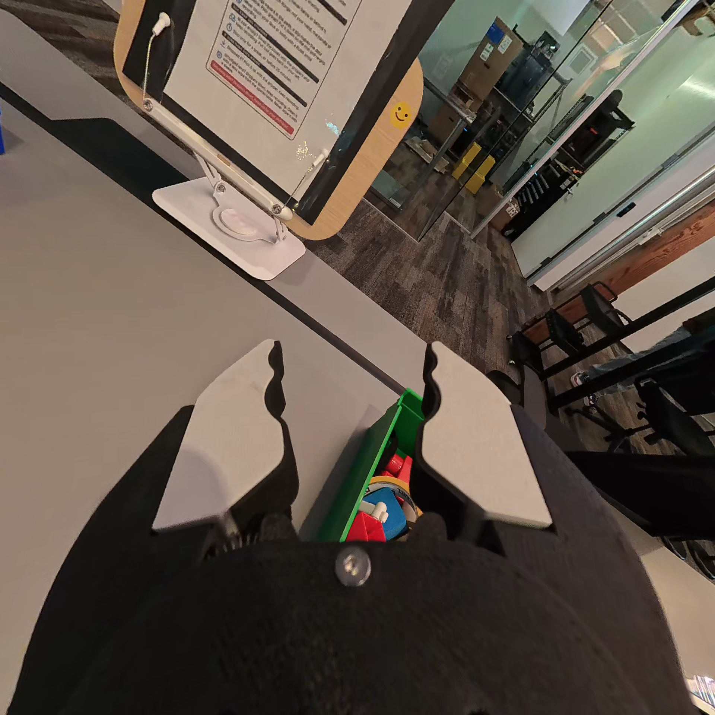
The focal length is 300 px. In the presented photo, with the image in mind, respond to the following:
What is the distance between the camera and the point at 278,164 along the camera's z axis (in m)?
0.382

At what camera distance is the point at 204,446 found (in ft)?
0.252

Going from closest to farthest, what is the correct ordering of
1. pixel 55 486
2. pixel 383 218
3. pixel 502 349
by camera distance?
pixel 55 486 < pixel 502 349 < pixel 383 218

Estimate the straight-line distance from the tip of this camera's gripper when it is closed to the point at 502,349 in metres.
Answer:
2.598

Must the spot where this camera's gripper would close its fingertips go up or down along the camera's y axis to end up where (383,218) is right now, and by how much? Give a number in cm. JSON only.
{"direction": "up", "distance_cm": 121.8}

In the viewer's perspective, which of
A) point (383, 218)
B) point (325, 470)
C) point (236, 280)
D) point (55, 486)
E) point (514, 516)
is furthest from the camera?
point (383, 218)

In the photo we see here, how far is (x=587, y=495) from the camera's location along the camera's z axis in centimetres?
6.5

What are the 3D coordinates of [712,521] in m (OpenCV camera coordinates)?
(0.872, 0.404, 0.737)

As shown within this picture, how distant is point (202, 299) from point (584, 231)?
421.5 cm

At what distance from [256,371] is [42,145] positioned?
601mm

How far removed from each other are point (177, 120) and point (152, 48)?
74 millimetres

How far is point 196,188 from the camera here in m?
0.532

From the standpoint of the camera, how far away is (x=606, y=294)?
2.326 metres

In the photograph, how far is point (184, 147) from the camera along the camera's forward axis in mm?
1737

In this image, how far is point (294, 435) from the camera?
0.388m

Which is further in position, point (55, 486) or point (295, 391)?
point (295, 391)

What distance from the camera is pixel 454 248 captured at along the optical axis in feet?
10.375

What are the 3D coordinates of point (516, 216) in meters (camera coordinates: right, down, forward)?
(2.311, -2.051, 4.365)

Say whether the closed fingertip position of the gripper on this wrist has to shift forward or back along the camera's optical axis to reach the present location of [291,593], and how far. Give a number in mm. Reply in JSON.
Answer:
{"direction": "back", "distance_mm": 98}

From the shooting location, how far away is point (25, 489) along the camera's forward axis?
0.801ft

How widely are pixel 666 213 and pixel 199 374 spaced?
4910 millimetres

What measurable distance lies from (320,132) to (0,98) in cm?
47.8

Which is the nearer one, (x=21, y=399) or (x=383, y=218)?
(x=21, y=399)

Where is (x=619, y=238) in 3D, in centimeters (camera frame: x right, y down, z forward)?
(308.5, -140.6, 353.3)

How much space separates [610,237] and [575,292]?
84.6 centimetres

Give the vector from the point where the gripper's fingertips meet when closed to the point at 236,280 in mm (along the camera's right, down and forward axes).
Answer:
(-190, -115, 329)
